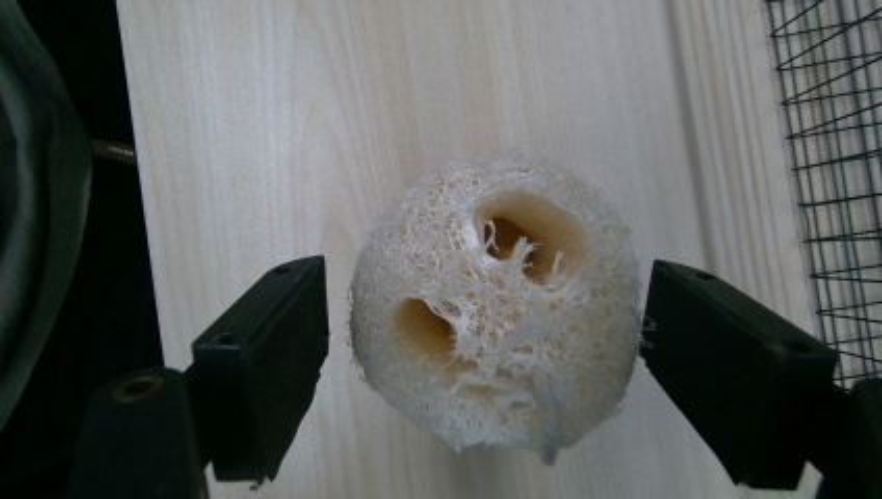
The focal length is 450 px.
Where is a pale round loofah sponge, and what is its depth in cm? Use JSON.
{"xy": [494, 321], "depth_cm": 8.9}
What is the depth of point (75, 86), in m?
0.26
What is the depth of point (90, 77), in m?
0.26
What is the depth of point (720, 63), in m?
0.17
